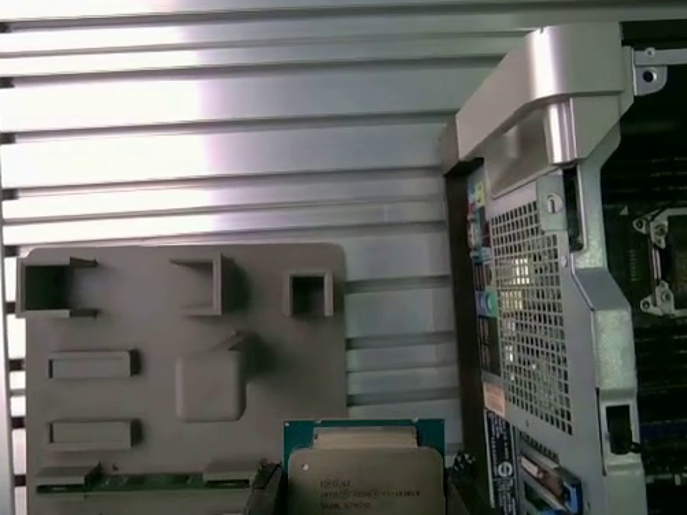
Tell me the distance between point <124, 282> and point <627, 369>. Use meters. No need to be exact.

0.31

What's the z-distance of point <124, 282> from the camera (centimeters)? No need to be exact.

37

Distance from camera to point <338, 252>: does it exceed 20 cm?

Yes

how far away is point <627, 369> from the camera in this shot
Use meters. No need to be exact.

0.22

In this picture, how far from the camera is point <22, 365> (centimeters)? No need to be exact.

37

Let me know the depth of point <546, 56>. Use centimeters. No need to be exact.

23

